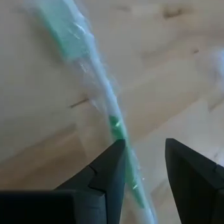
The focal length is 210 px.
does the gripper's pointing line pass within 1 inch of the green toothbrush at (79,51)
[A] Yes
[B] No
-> B
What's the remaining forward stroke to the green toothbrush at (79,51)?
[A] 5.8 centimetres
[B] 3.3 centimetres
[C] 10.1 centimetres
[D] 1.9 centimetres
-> D
